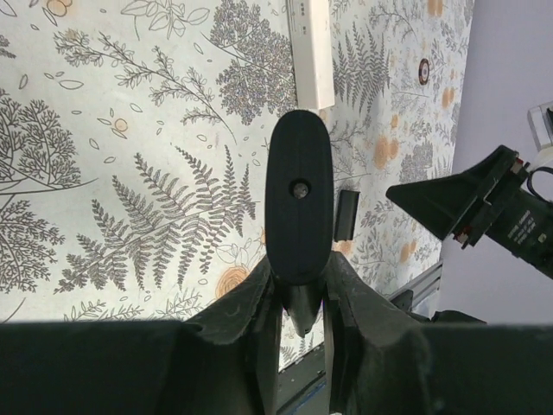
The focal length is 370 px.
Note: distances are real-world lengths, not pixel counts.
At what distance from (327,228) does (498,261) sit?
831 mm

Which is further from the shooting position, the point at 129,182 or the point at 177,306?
the point at 177,306

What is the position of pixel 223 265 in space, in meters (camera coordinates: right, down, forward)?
(-0.042, 0.047, 0.306)

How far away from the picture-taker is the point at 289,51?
325 millimetres

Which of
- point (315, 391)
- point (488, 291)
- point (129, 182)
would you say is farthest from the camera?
point (488, 291)

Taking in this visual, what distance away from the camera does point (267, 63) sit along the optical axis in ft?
1.01

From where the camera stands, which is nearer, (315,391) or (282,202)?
(282,202)

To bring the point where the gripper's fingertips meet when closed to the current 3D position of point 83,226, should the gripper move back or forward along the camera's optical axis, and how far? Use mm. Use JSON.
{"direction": "forward", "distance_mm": 71}

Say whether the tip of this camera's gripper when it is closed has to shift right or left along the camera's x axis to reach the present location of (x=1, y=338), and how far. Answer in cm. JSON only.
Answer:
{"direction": "left", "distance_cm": 3.7}

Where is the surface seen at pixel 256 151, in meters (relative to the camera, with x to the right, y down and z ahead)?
(-0.016, -0.047, 0.315)

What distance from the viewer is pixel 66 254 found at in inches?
8.47

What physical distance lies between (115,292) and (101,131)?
9.8 cm

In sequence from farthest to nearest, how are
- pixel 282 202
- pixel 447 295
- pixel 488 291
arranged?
1. pixel 447 295
2. pixel 488 291
3. pixel 282 202

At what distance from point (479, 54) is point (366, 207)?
0.52 metres

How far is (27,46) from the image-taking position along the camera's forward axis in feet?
0.61

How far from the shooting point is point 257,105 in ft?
1.01

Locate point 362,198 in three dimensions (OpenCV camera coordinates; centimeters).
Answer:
(11.3, -1.2, 47.7)

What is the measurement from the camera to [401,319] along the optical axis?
0.08 metres

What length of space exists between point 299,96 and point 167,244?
0.580ft

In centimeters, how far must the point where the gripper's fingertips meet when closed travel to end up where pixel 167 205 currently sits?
14.1

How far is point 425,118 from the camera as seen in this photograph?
0.61 meters

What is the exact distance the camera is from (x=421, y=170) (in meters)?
0.63

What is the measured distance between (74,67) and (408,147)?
480 millimetres

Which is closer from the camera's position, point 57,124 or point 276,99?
point 57,124

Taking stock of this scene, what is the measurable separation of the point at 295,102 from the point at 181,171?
13.5cm

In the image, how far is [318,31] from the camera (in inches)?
12.28

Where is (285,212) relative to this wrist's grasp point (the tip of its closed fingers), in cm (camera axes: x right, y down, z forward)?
(-1.0, -1.9, -6.2)
